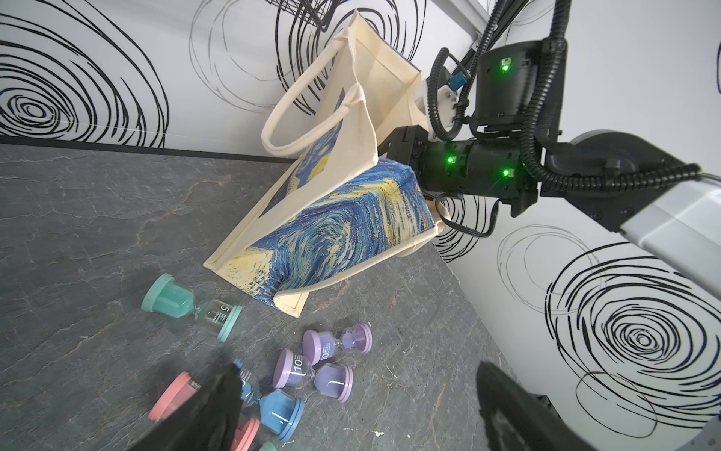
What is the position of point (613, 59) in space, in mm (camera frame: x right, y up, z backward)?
(487, 301, -480)

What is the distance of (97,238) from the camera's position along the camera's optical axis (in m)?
0.318

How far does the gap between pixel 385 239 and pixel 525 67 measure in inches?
7.19

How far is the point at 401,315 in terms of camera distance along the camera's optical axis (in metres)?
0.519

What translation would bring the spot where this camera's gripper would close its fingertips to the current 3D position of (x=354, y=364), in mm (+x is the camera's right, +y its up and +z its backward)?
(-6, -156, -314)

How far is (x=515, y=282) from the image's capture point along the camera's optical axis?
2.108ft

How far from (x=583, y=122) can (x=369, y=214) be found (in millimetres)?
544

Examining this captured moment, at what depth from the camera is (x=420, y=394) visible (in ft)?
1.446

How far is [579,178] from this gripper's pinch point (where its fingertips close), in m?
0.216

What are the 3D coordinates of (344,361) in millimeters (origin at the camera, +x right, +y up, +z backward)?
(-21, -199, -403)

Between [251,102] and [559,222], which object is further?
[559,222]

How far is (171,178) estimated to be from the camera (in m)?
0.417

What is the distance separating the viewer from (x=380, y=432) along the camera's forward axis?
37.1 cm

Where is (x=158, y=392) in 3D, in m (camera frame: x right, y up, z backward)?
(-0.216, -0.167, -0.272)

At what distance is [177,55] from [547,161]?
50.1 centimetres

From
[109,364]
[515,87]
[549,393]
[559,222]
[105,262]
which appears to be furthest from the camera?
[549,393]

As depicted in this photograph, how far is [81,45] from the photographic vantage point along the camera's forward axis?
1.071ft

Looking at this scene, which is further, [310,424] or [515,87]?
[310,424]

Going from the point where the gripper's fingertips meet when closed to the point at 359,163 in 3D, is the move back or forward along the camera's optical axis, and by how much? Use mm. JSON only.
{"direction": "forward", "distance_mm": 86}

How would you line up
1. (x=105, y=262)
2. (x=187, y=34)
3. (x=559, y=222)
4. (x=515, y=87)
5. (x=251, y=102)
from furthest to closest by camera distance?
(x=559, y=222) > (x=251, y=102) > (x=187, y=34) > (x=105, y=262) > (x=515, y=87)

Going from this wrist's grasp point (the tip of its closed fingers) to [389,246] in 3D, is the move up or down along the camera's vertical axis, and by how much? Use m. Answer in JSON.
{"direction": "up", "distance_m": 0.033}

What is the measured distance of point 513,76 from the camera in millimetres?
209

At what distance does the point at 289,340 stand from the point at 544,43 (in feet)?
1.390

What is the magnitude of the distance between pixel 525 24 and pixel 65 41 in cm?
81.9

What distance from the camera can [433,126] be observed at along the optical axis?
28.1 centimetres

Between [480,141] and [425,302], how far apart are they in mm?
409

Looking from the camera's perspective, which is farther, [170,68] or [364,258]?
[170,68]
